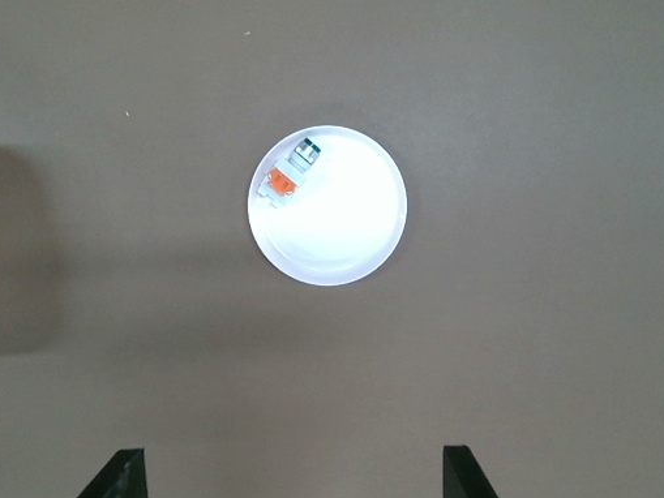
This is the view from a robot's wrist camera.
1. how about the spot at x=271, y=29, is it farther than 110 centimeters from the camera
No
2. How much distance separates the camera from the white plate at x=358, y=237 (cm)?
60.3
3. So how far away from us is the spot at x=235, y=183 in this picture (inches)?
23.6
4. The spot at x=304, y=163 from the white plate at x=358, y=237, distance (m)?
0.108
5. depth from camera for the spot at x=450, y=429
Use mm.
639
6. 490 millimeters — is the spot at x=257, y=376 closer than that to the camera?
No
